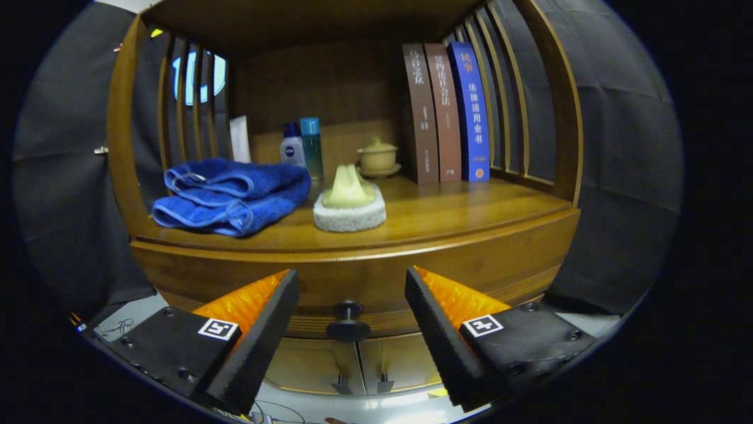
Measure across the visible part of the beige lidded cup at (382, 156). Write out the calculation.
Actual size ≈ 7.3 cm
Endpoints: (358, 161), (396, 154)
Size in the image = √((396 - 358)² + (161 - 154)²) = 39 px
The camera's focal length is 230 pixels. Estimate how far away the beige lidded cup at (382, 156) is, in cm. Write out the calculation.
Distance = focal length · actual size / size in the image = 230 · 7.3 / 39 = 43.1 cm
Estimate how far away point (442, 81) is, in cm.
32.6
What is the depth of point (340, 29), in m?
0.40
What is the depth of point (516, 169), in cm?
30.1
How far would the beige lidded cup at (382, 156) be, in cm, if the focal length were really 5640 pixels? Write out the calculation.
Distance = focal length · actual size / size in the image = 5640 · 7.3 / 39 = 1055.7 cm
